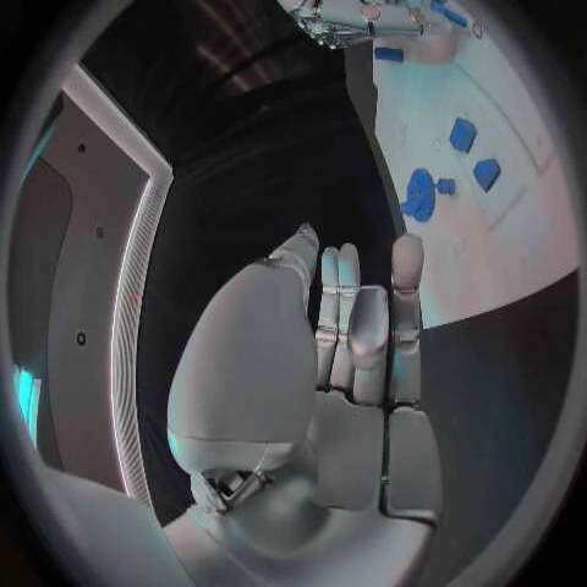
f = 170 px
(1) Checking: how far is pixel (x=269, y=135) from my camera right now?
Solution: Roughly 89.0 cm
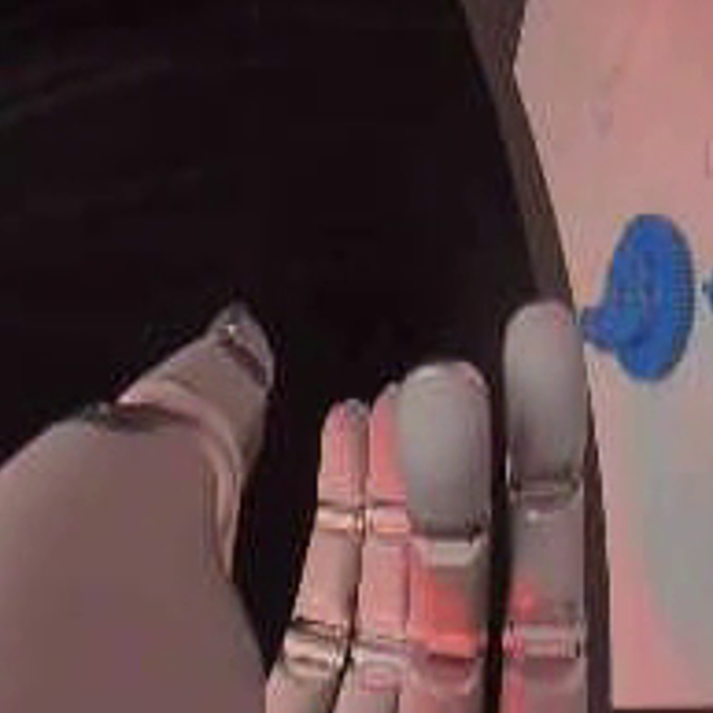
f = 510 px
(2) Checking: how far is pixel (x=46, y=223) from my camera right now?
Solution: Roughly 87.1 cm
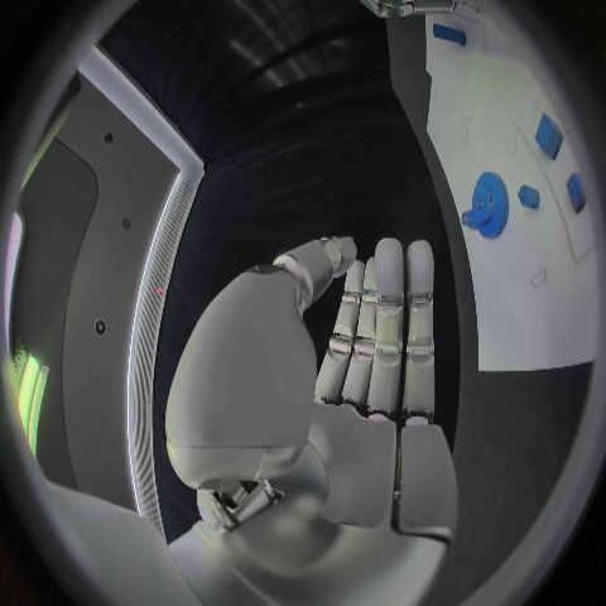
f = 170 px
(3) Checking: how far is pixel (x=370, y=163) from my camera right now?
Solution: Roughly 63.6 cm
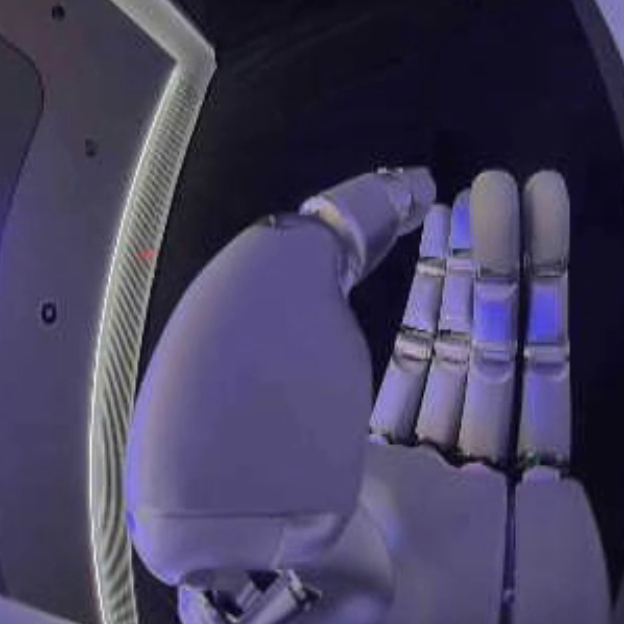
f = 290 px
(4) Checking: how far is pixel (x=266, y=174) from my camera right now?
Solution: Roughly 101.3 cm
